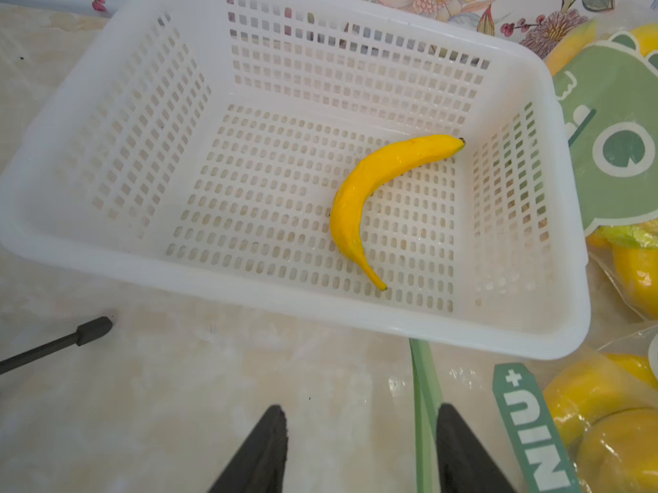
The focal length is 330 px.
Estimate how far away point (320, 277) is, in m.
0.292
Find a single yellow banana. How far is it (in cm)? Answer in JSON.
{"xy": [353, 201], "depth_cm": 28.9}
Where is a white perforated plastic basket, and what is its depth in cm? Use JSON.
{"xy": [252, 293], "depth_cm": 17.6}
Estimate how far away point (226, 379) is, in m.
0.249
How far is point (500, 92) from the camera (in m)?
0.316
